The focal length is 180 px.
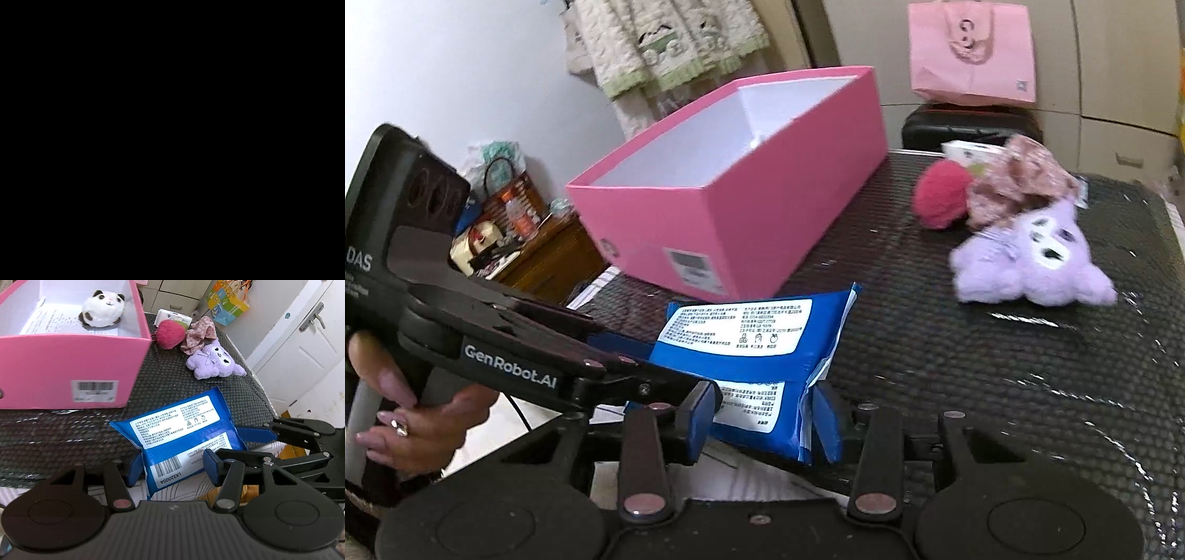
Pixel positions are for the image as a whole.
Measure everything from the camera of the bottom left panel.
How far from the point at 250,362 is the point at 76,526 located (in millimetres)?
1001

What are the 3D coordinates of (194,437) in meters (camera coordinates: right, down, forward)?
(0.022, 0.018, 0.174)

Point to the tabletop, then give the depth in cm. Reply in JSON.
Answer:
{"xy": [171, 379], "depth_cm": 28.9}

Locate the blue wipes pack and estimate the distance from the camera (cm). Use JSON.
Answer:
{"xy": [178, 436], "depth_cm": 16.9}

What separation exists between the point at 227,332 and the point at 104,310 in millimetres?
890

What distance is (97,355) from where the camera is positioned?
5.32 inches

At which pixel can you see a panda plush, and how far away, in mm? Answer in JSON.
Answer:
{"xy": [103, 308], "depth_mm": 231}

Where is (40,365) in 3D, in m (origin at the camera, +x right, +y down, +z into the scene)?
(-0.118, -0.047, 0.119)

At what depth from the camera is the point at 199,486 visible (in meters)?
0.204

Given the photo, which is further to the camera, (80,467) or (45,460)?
(45,460)

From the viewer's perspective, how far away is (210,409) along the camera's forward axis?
0.189m

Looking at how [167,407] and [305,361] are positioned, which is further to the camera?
[305,361]

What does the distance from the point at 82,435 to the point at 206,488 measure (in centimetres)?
16.3

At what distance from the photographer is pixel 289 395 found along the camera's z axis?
1276 millimetres

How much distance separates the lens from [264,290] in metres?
0.632

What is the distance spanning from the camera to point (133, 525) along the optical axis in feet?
0.156

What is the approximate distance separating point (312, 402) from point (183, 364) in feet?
5.246

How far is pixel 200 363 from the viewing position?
0.306 m

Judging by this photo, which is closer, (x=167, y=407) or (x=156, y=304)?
(x=167, y=407)

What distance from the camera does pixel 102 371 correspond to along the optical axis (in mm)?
154
